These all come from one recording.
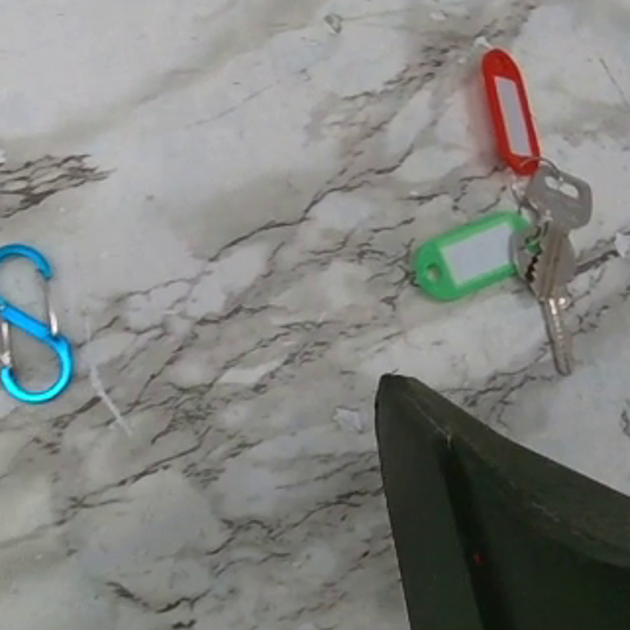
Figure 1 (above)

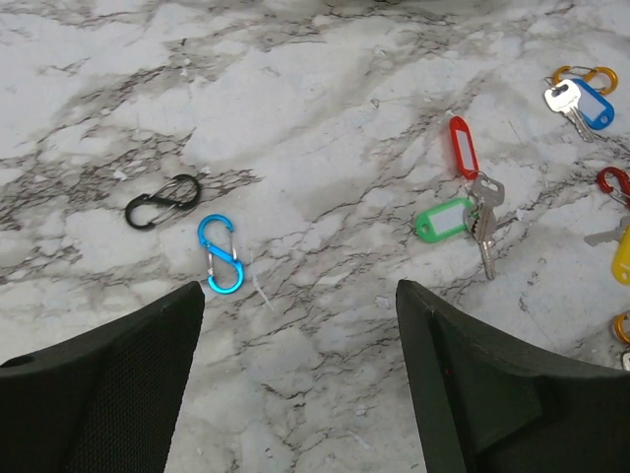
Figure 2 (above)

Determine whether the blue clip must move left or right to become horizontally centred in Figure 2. right
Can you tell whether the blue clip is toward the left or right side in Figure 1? left
